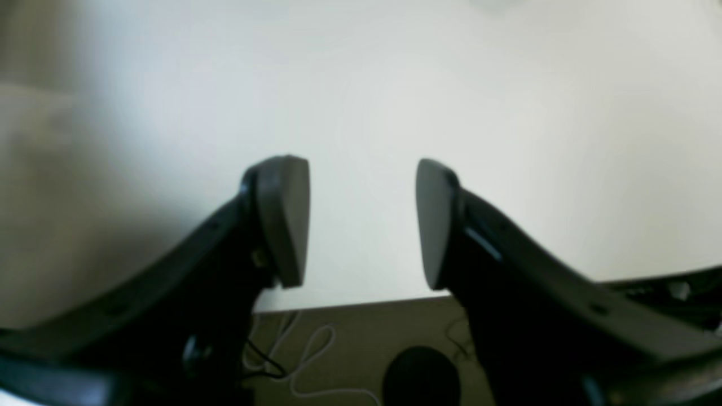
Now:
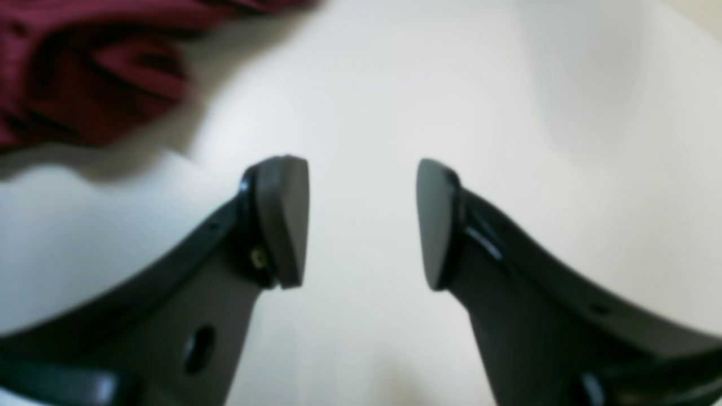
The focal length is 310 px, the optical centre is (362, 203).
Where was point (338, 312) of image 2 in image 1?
[251, 155]
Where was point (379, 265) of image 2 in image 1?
[288, 109]
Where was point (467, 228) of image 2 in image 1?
on the gripper
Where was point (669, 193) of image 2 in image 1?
[567, 28]
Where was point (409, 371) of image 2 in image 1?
[331, 201]
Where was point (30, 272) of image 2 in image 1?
out of view
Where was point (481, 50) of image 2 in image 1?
out of view
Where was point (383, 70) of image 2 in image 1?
out of view
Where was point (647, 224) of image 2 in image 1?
[548, 56]
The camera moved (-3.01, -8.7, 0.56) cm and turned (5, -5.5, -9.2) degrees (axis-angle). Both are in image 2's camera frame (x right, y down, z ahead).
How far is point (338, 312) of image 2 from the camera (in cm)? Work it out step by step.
Match in image 1: (251, 155)
Lens distortion: small
Corrected for the turn = (251, 155) rotated by (-5, 5.5, 9.2) degrees = (291, 169)
Disparity in y = 169 − 312 = -143 px
Pixels from centre = 169 − 203 = -34 px
Depth = (focal length × move down − pixels from centre × move ahead) ÷ disparity = (310 × (-8.7) − (-34) × 0.56) ÷ (-143) = (-2697 − (-19.04)) ÷ (-143) = -2677.96 ÷ (-143) = 18.7 cm
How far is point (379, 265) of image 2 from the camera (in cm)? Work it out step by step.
Match in image 1: (288, 109)
Lens distortion: small
Corrected for the turn = (288, 109) rotated by (-5, 5.5, 9.2) degrees = (333, 131)
Disparity in y = 131 − 265 = -134 px
Pixels from centre = 131 − 203 = -72 px
Depth = (focal length × move down − pixels from centre × move ahead) ÷ disparity = (310 × (-8.7) − (-72) × 0.56) ÷ (-134) = (-2697 − (-40.32)) ÷ (-134) = -2656.68 ÷ (-134) = 19.8 cm
